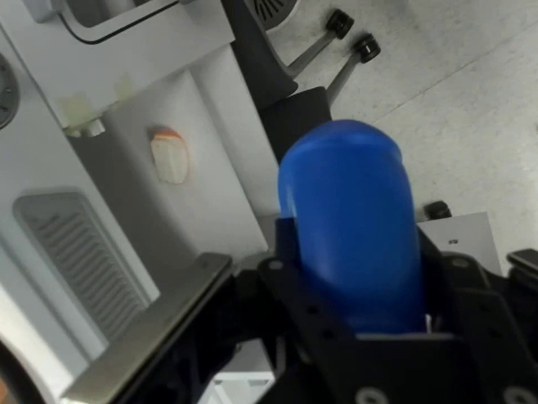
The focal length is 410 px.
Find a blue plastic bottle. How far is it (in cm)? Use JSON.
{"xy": [343, 184], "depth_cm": 13.8}
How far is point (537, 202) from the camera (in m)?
0.96
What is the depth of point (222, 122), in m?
0.56
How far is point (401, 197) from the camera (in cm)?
13.9
